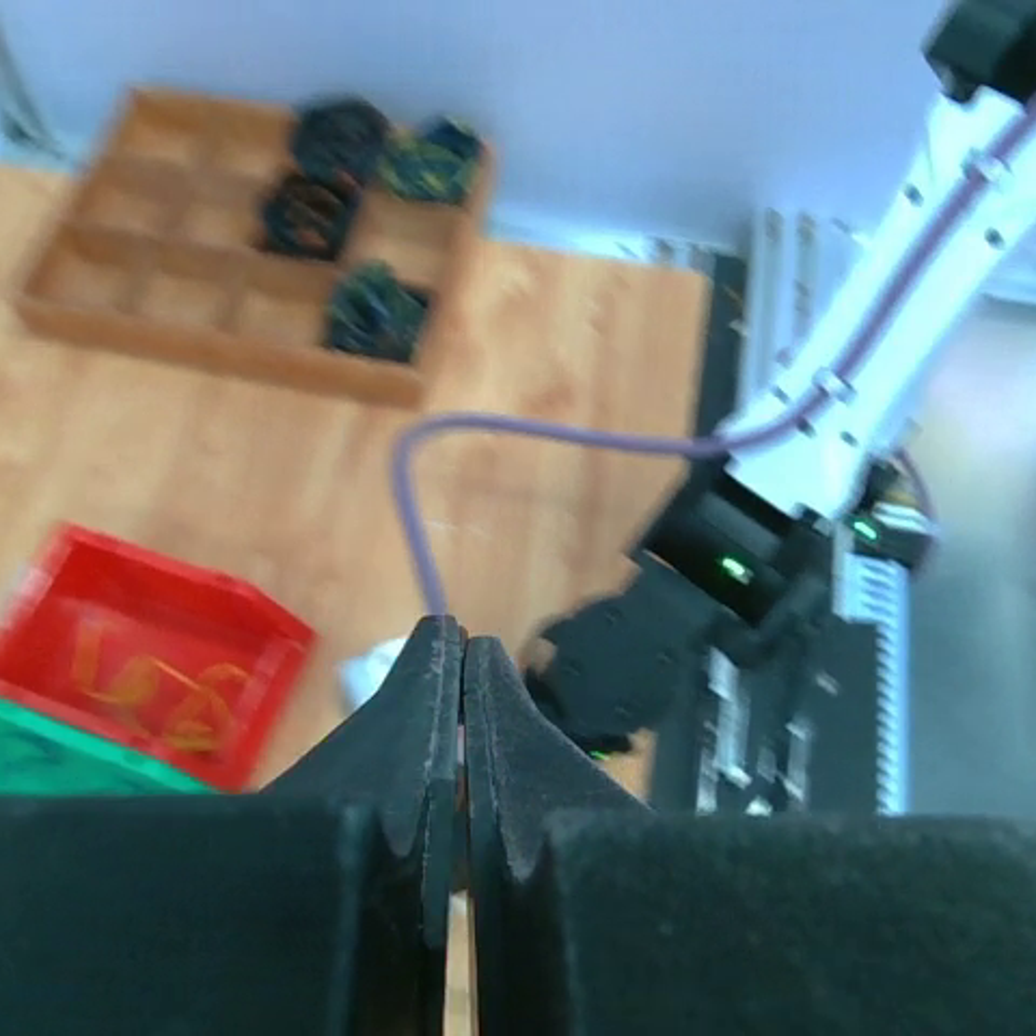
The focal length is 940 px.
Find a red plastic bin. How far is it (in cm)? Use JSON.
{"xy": [147, 648], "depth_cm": 65.8}
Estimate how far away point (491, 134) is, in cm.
83.7
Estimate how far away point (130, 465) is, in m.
0.73
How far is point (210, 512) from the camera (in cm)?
71.2
